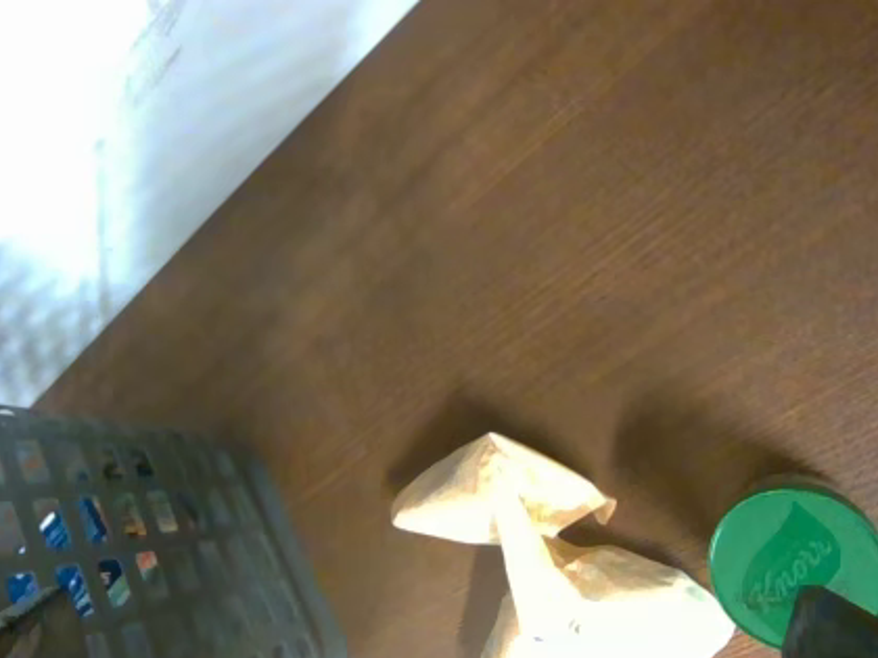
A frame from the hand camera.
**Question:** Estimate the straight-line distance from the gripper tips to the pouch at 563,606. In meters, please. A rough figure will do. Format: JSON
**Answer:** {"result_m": 0.26}

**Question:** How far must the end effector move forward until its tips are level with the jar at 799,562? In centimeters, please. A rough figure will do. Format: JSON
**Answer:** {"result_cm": 14}

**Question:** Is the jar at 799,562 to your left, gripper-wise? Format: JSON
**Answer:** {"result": false}

